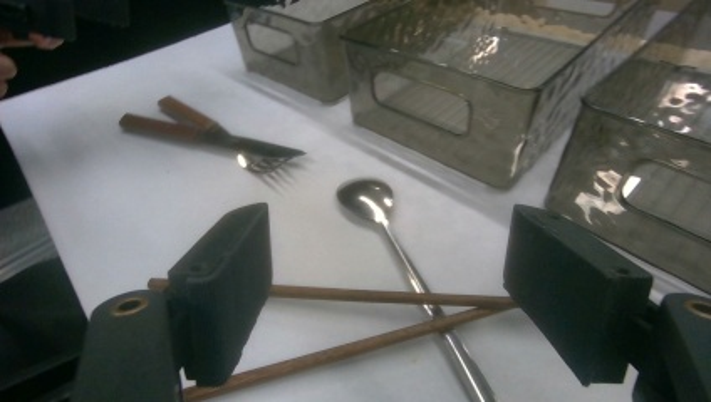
The chopsticks at <369, 295> is at a depth of 193 mm.
Ranking the spoon at <369, 201> and the spot at <518, 131> by depth, the farther comes out as the spoon at <369, 201>.
From the camera, the spot at <190, 215> is more distant than the spot at <284, 268> by 40 mm.
When the spot at <193, 181> and the spot at <612, 302> are compared by distance to the camera, the closer is the spot at <612, 302>.
The spot at <289, 345> sits 187 mm from the camera.
The spot at <337, 369> appears at a camera distance of 177 mm.
